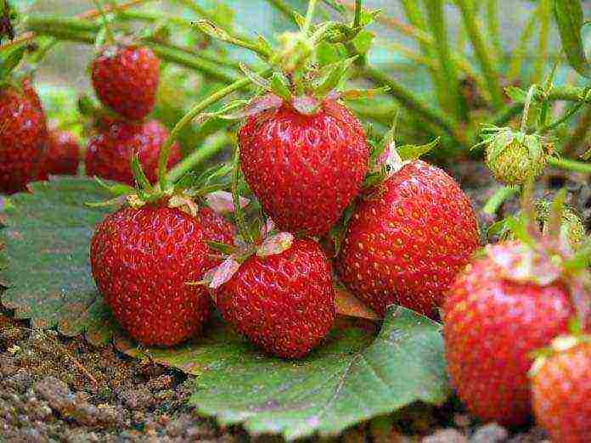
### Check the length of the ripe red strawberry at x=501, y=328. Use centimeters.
Somewhere around 3.6 centimeters.

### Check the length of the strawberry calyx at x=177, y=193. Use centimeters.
Somewhere around 4.1 centimeters.

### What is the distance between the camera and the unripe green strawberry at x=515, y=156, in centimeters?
Somewhere near 29.6 centimeters.

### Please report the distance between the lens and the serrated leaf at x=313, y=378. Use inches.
It's roughly 11.2 inches from the lens.

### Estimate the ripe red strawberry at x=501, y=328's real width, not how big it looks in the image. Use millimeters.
Best guess: 24 millimeters.

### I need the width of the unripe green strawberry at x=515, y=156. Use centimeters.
Just about 1.5 centimeters.

